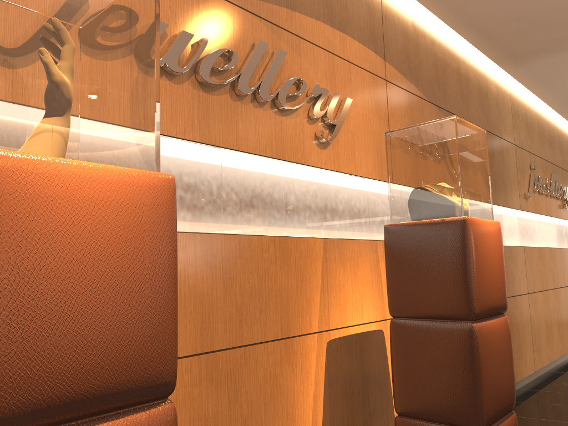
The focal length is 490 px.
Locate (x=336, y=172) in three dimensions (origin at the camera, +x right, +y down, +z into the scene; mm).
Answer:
(315, -245, 2955)

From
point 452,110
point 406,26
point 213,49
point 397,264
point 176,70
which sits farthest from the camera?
point 452,110

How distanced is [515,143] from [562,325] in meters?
2.46

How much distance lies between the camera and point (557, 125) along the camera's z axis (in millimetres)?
7126

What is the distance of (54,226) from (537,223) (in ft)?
20.0

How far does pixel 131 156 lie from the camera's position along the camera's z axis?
1.06 meters

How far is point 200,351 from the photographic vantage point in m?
2.08

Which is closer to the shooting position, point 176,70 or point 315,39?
point 176,70

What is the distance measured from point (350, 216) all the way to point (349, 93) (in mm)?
793

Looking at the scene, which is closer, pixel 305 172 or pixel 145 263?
pixel 145 263

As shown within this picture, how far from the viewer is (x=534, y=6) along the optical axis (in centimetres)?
396

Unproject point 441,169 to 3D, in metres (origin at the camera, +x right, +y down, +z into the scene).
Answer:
(0.78, -0.22, 2.44)

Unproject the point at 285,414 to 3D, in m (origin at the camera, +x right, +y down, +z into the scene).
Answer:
(0.01, 0.99, 2.42)

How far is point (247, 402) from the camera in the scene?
7.37 feet

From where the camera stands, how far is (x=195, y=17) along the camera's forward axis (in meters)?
2.25

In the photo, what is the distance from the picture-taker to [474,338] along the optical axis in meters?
2.25

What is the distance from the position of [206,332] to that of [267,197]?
0.74 m

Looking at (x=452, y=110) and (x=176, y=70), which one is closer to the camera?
(x=176, y=70)

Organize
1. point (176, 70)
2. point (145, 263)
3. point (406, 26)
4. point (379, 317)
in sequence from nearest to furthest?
1. point (145, 263)
2. point (176, 70)
3. point (379, 317)
4. point (406, 26)

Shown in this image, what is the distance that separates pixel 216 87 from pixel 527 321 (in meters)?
4.49

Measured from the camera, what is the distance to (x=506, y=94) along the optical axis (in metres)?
5.52

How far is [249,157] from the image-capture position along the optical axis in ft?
7.95

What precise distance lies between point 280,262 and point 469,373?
1.03 metres
